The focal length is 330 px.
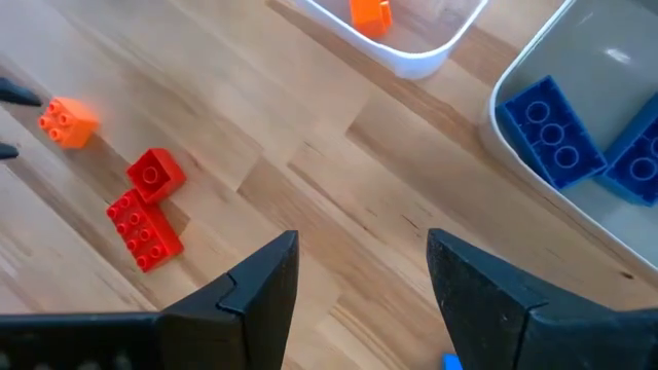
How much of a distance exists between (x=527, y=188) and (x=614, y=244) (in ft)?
0.214

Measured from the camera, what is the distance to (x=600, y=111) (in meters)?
0.216

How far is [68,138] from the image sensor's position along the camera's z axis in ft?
0.941

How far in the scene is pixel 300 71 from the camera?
0.854 feet

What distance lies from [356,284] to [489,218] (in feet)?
0.360

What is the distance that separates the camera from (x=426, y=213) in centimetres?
24.5

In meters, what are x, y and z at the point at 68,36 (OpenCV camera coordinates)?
(-0.246, -0.138, 0.304)

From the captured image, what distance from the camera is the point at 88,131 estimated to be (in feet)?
0.982

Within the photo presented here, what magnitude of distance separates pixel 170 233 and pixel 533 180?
0.918 feet

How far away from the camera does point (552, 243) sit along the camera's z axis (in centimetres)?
22.9

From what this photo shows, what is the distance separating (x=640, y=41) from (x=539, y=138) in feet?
0.295

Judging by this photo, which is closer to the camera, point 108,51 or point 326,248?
point 326,248

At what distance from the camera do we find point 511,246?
0.770 feet

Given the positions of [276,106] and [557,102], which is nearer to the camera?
[557,102]

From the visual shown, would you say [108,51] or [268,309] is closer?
[268,309]

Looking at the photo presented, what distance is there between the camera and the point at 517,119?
207mm

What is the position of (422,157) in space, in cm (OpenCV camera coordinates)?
(6.3, -2.1, 24.4)
